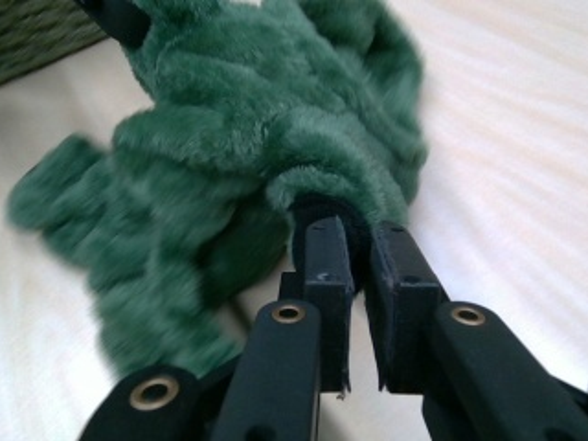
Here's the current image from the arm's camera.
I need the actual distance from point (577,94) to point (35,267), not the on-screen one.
12.8 in.
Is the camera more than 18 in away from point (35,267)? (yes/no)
No.
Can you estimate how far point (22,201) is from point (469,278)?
9.4 in.
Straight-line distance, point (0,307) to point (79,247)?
1.9 in.
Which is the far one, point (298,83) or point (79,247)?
Point (79,247).
